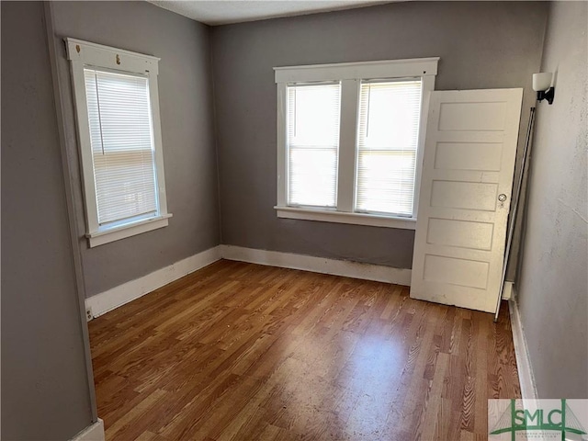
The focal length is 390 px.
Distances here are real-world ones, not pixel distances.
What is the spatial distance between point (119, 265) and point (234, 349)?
1.41 m

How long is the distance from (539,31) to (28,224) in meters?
3.71

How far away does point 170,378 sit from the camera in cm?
241

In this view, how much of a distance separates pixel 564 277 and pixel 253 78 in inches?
135

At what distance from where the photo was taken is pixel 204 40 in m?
4.21

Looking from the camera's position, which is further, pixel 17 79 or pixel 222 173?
pixel 222 173

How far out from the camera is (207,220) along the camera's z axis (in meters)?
4.51

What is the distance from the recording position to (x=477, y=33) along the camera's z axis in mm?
3305

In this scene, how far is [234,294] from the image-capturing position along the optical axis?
146 inches

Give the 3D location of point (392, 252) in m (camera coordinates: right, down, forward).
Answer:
(0.99, 0.32, 3.95)

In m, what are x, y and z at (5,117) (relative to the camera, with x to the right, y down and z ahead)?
(-0.99, -0.35, 1.35)

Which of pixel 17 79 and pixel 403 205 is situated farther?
pixel 403 205

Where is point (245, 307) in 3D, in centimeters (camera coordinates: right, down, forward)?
(-42, 76, 344)

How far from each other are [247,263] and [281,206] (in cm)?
82

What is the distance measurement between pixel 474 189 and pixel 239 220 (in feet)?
8.33

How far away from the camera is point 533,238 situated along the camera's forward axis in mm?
2727

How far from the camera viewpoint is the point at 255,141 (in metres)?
4.32

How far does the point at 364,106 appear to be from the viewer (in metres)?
3.77

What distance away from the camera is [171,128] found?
386cm

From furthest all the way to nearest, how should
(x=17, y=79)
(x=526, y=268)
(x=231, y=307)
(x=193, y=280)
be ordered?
(x=193, y=280), (x=231, y=307), (x=526, y=268), (x=17, y=79)

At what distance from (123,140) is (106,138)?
176 millimetres

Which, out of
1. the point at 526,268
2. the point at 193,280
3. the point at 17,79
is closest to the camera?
the point at 17,79

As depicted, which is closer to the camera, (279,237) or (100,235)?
(100,235)
